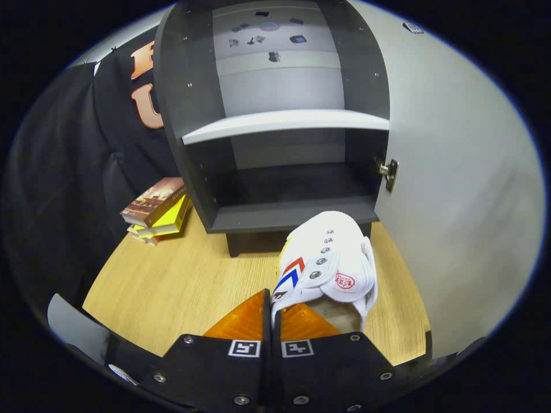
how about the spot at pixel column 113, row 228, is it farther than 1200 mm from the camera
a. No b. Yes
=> a
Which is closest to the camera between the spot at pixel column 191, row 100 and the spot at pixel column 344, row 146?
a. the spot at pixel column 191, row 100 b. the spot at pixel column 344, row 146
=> a
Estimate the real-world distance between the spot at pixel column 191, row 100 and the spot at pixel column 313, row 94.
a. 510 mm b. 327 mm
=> b
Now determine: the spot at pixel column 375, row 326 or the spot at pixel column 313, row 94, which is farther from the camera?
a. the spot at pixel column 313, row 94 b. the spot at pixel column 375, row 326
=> a
